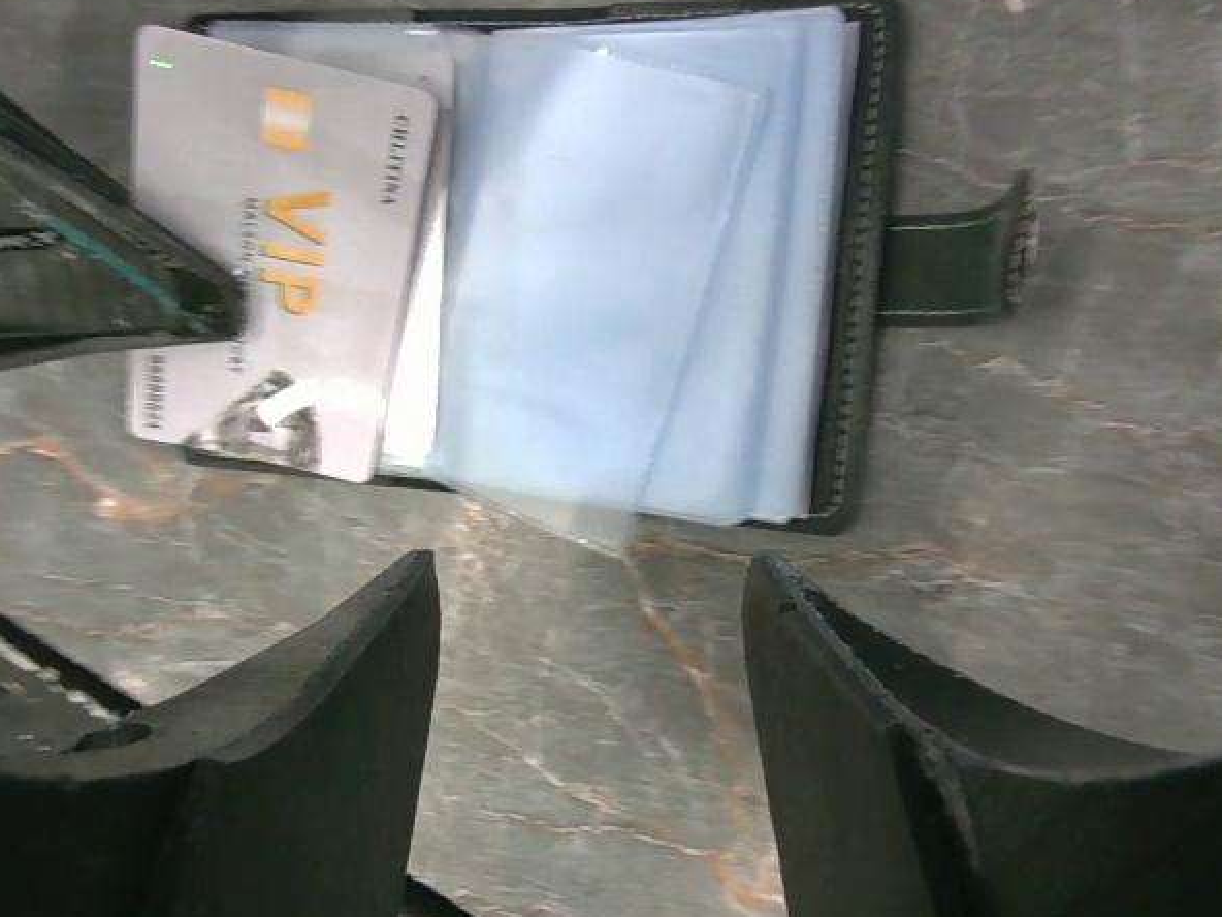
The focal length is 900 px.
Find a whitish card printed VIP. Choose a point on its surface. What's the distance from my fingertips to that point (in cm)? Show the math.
Where the fingertips would meet: pixel (590, 568), depth ≈ 15.0 cm
Whitish card printed VIP: pixel (279, 149), depth ≈ 17.4 cm
Ahead = object depth - fingertip depth = 17.4 - 15.0 = 2.4 cm
Right of the fingertips ≈ -6.1 cm
Down from the fingertips ≈ -7.9 cm
Distance = √(ahead² + right² + down²) = √(2.4² + (-6.1)² + (-7.9)²) = 10.3 cm
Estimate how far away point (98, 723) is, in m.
0.23
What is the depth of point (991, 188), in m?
0.17
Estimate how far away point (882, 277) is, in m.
0.17
